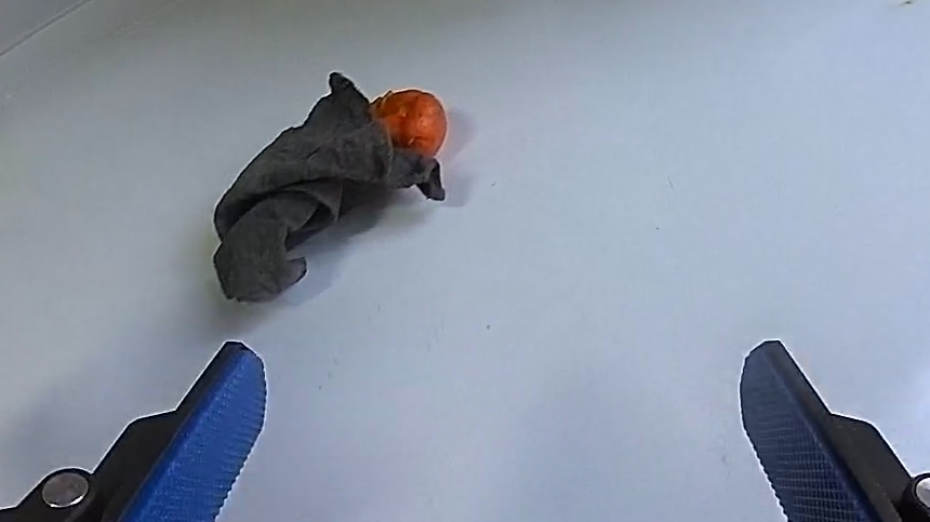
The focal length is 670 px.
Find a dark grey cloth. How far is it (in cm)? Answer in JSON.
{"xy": [316, 171], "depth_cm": 25.2}
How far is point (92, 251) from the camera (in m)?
0.31
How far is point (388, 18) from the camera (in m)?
0.41
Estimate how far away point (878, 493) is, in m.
0.07
